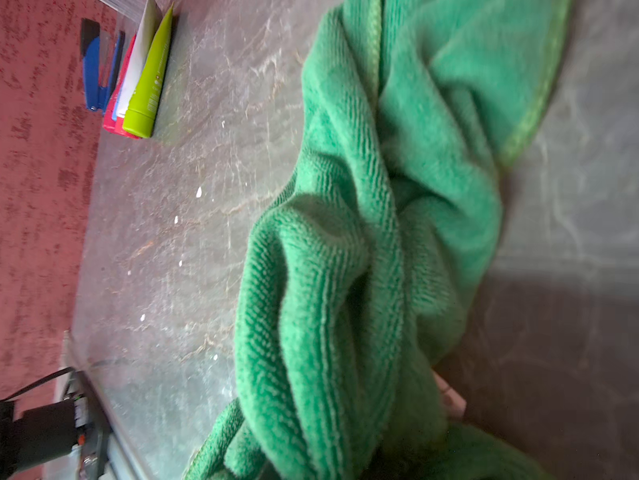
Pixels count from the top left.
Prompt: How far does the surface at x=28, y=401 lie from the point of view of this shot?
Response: The estimated depth of the surface at x=28, y=401 from the camera is 592 millimetres.

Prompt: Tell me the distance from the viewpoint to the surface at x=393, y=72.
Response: The estimated depth of the surface at x=393, y=72 from the camera is 89 millimetres.

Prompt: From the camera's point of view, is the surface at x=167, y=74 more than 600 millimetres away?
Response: nope

